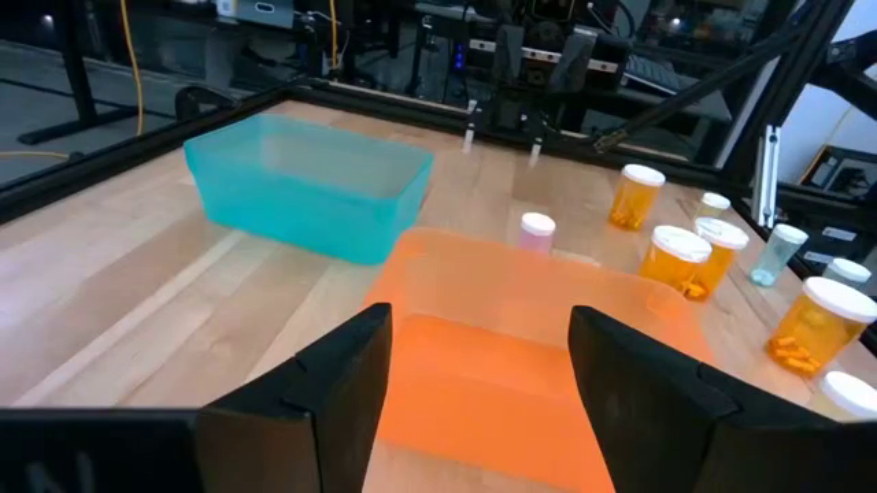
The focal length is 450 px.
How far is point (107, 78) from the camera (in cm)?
349.6
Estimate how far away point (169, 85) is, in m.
3.643
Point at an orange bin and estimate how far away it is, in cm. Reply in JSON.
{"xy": [483, 404], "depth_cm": 20.7}
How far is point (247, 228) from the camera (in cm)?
38.4
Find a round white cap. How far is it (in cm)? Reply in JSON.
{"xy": [644, 175], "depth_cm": 49.4}
